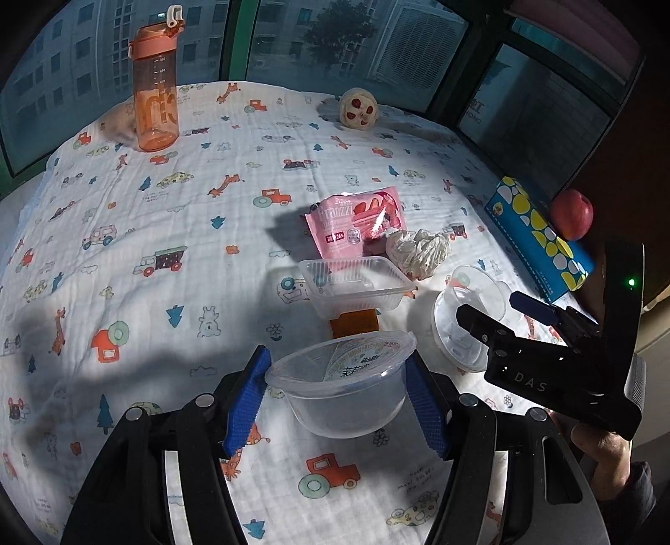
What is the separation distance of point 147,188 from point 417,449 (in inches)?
15.97

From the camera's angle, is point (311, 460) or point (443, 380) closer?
point (443, 380)

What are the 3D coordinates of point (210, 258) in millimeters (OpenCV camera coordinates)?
(-116, -26, 222)

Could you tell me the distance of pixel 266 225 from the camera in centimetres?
25.9

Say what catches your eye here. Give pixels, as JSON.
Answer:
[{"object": "clear plastic bowl", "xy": [341, 379]}]

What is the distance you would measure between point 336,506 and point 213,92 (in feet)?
1.965

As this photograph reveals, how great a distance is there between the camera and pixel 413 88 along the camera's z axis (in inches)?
21.48

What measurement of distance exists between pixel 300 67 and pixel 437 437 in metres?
0.624

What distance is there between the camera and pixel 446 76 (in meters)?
0.518

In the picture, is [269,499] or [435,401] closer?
[435,401]

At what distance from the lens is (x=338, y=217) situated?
240mm

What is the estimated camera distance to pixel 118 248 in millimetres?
197

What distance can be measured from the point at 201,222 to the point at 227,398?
0.222 meters

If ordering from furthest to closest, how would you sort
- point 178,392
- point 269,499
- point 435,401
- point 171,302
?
point 171,302 → point 178,392 → point 269,499 → point 435,401

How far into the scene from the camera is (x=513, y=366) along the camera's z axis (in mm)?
121

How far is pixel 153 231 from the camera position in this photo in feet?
0.717

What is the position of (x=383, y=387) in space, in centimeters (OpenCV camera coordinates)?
(2.0, 4.1, 9.7)

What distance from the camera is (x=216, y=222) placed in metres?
0.246
